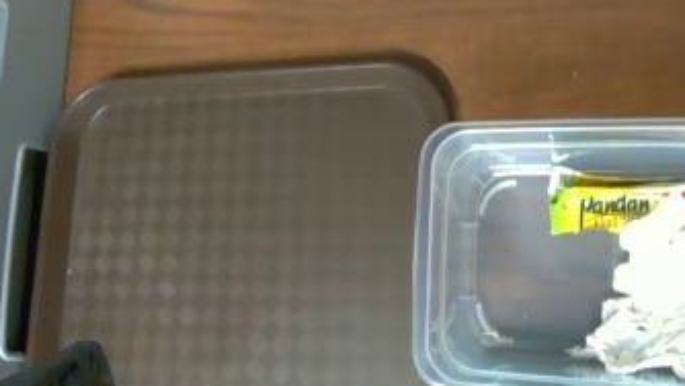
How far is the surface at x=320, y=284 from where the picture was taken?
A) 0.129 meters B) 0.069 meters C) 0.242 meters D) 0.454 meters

D) 0.454 meters

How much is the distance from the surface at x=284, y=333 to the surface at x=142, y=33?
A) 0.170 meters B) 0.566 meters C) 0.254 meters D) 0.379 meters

C) 0.254 meters

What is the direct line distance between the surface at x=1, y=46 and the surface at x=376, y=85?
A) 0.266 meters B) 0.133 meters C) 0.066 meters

A) 0.266 meters

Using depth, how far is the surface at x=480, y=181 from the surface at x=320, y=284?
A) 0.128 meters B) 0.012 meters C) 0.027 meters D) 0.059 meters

A) 0.128 meters

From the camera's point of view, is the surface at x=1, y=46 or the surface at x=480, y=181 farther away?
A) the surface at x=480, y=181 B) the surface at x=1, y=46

B) the surface at x=1, y=46

